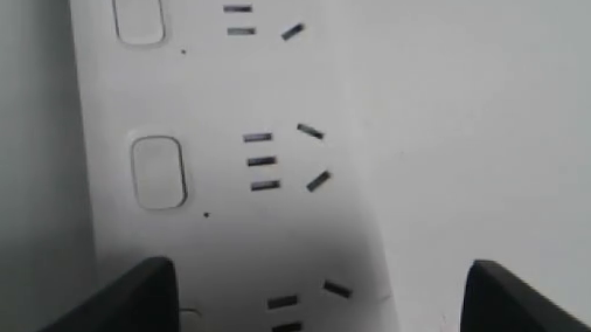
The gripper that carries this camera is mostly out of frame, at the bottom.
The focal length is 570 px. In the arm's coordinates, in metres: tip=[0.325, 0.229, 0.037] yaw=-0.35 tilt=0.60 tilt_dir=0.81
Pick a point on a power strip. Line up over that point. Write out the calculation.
Power strip: at (217, 129)
Going straight down, the gripper lands at: (297, 321)
Offset right in the picture ~ -0.021 m
Offset up in the picture ~ 0.047 m
Picture right, in the arm's axes = (cos(yaw), sin(yaw)) = (cos(-0.35), sin(-0.35)) = (0.939, -0.343)
Picture up, in the arm's axes = (-sin(yaw), cos(yaw)) = (0.343, 0.939)
Move = offset right * picture right + offset up * picture up = -0.021 * (0.939, -0.343) + 0.047 * (0.343, 0.939) = (-0.004, 0.051) m
Target = tip + move = (0.325, 0.229) + (-0.004, 0.051) = (0.321, 0.280) m
Length of the move = sqrt((-0.004)**2 + 0.051**2) = 0.051 m
Already lined up (within 0.02 m)? 0.051 >= 0.02, so no
